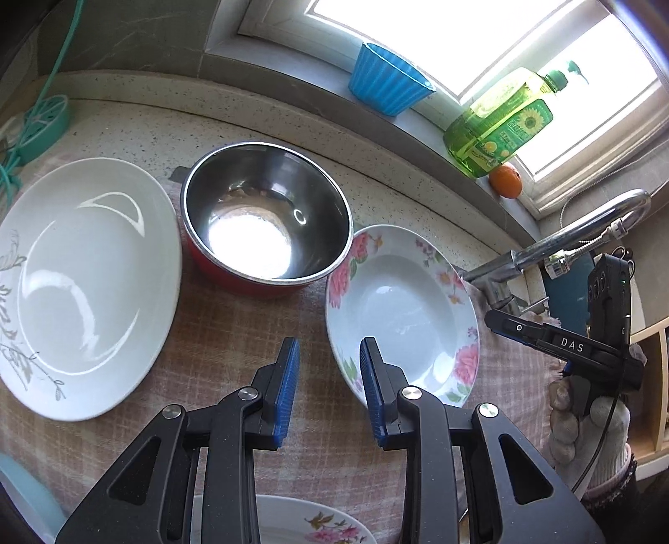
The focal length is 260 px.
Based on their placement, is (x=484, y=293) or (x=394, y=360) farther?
(x=484, y=293)

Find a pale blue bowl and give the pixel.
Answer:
(24, 497)

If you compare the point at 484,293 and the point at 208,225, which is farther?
the point at 484,293

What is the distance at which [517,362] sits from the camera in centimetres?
32.5

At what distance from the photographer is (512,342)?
334 millimetres

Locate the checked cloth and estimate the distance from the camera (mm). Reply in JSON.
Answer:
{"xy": [234, 331], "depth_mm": 162}

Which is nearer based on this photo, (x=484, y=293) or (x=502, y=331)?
(x=502, y=331)

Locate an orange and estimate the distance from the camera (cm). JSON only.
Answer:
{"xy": [506, 180], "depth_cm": 35.5}

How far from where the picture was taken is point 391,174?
13.29 inches

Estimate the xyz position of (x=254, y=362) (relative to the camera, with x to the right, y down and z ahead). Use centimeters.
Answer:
(-5.1, 5.6, 16.0)

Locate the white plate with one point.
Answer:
(83, 284)

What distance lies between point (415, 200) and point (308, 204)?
252 millimetres

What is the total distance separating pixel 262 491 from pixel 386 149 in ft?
1.274

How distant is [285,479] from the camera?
0.445 feet

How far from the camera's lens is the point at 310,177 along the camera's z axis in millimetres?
182

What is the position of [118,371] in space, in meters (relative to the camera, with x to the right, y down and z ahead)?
(-0.121, 0.054, 0.102)

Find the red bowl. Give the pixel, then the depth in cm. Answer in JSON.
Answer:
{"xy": [267, 222], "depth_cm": 18.7}

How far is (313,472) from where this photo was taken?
0.146m

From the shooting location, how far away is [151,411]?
115 millimetres

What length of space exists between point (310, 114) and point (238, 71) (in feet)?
0.350

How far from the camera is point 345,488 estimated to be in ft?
0.492

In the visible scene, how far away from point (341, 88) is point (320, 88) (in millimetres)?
38

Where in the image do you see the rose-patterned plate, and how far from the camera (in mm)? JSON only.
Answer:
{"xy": [401, 305], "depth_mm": 241}
